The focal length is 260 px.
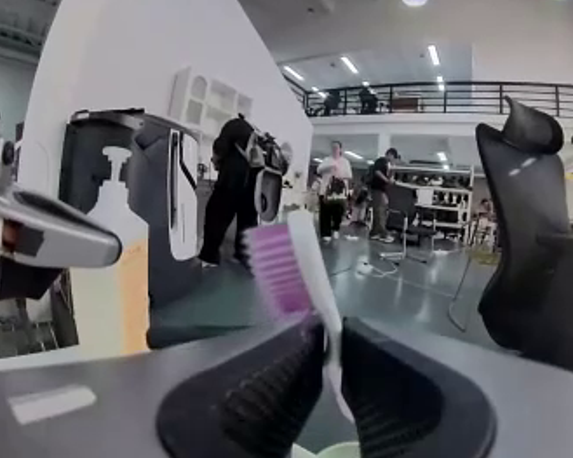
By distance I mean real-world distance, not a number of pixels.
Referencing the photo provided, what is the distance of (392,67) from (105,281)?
7.042 metres

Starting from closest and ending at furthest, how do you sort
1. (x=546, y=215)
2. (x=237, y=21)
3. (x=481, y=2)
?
(x=546, y=215) < (x=237, y=21) < (x=481, y=2)

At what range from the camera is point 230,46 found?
8.917ft

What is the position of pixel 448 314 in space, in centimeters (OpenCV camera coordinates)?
(108.7, 62.5, 158.3)

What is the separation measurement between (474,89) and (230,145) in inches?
196.17

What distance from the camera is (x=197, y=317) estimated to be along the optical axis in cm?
143.8

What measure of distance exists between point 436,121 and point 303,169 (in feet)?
9.261

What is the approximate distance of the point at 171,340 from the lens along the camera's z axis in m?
0.164

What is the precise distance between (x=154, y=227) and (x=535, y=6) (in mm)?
6964

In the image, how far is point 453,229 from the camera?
457.6cm

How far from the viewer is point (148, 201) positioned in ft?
4.314

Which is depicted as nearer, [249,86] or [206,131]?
[206,131]

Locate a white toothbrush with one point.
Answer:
(283, 269)

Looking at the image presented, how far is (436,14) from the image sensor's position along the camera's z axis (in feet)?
12.430

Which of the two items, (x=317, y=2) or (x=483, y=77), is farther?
(x=317, y=2)

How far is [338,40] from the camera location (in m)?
5.148

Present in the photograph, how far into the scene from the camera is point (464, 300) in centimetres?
179.8

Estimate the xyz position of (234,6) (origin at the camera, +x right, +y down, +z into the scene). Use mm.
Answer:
(-763, -2708, 2592)
